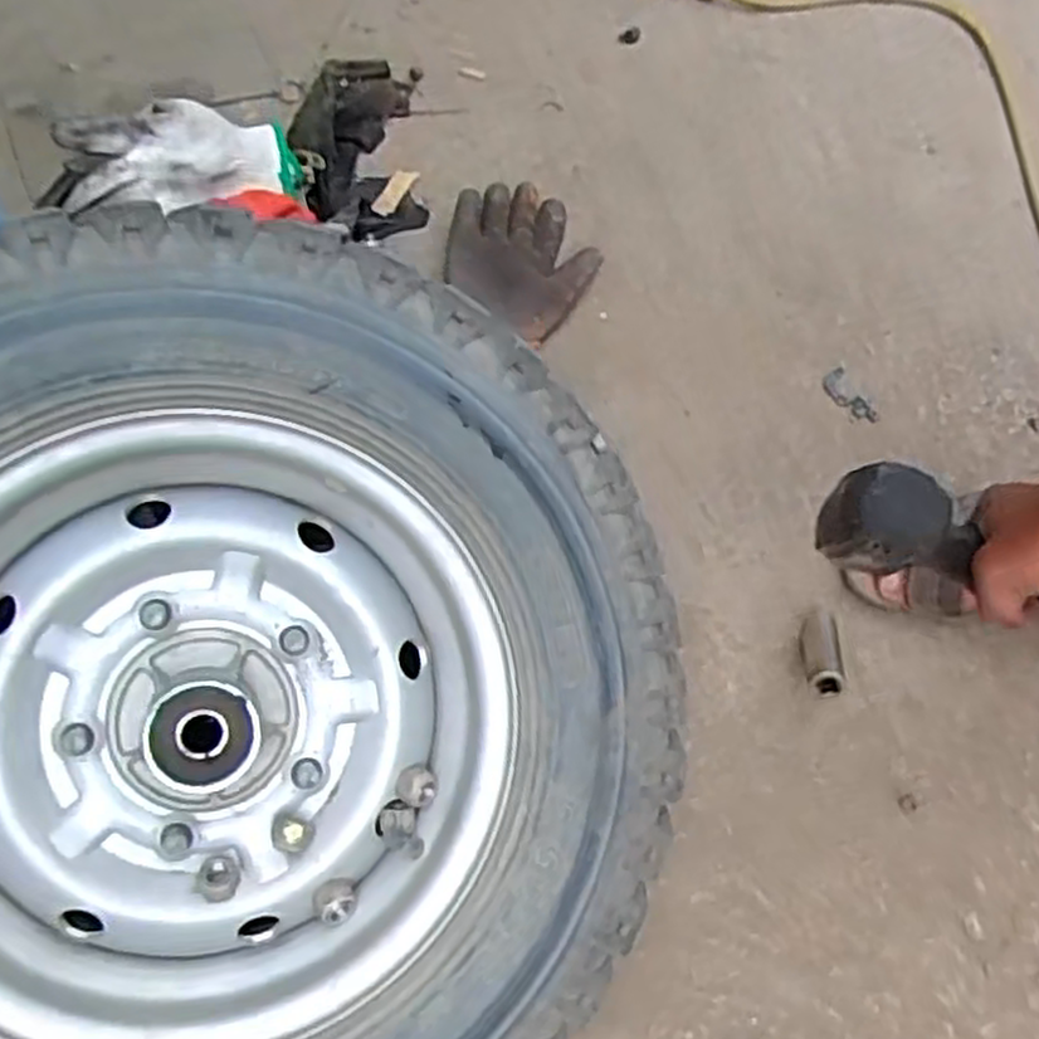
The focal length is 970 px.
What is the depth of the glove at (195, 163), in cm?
83.2
